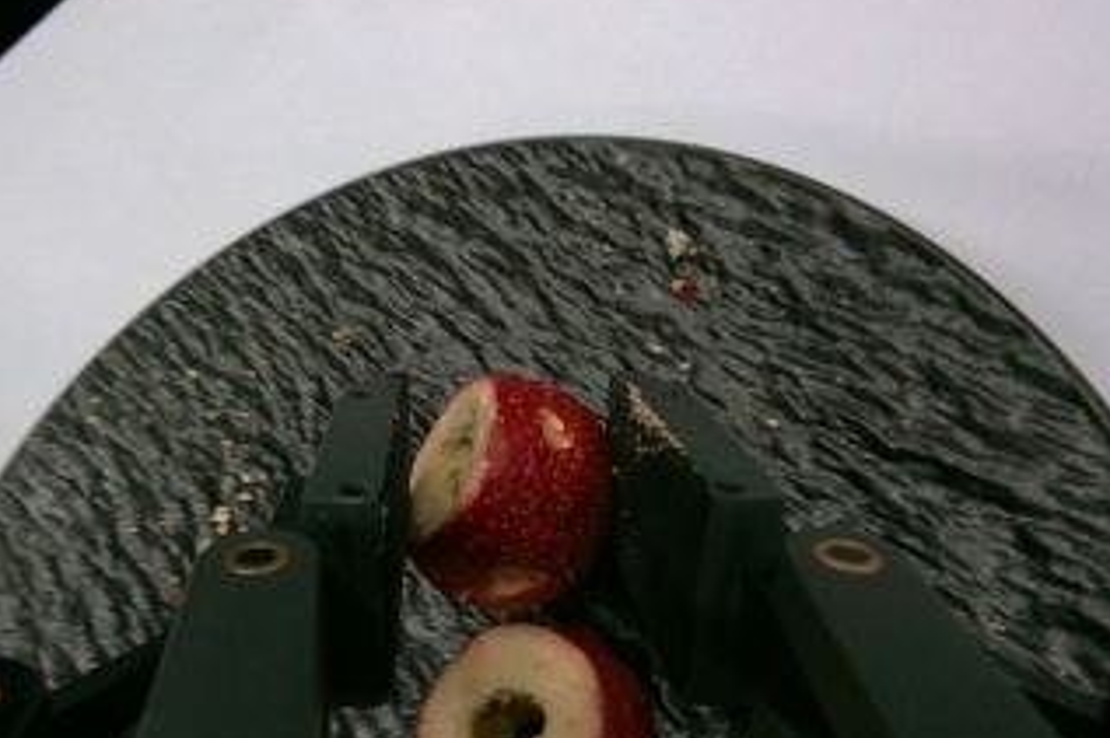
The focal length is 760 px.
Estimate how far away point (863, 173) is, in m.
0.15
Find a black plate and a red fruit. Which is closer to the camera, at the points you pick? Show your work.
Black plate: pixel (477, 264), depth ≈ 16.0 cm
Red fruit: pixel (512, 473), depth ≈ 9.0 cm
Depths: 9.0 < 16.0
Closer: red fruit
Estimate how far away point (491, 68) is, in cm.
22.7
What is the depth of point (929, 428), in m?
0.10
